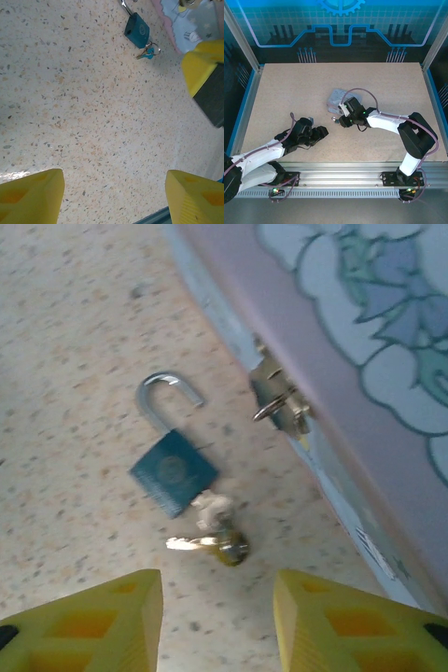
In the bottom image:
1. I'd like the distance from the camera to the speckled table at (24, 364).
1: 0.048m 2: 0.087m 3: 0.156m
3: 0.156m
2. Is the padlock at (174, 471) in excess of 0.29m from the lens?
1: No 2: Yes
1: No
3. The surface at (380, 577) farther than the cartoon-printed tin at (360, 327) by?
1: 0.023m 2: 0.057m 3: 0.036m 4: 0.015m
2: 0.057m
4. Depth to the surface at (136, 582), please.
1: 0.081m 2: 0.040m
1: 0.081m
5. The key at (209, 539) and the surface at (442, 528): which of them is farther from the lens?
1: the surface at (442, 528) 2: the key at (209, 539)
2: the key at (209, 539)
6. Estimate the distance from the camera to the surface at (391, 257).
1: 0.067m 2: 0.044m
1: 0.067m
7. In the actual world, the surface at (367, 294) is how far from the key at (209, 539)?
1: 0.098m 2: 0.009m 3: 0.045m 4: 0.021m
1: 0.098m
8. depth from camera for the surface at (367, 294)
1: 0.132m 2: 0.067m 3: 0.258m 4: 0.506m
2: 0.067m
